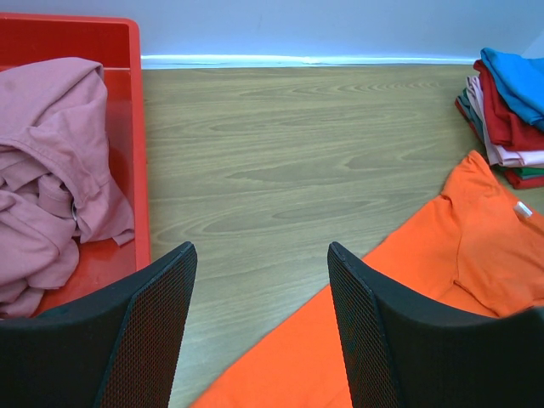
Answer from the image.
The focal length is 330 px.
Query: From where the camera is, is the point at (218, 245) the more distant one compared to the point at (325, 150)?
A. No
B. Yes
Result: A.
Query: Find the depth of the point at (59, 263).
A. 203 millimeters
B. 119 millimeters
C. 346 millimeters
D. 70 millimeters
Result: C.
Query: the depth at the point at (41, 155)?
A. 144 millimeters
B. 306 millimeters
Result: B.
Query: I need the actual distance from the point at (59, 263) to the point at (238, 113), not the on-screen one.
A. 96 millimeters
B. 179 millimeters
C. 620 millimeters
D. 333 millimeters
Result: D.
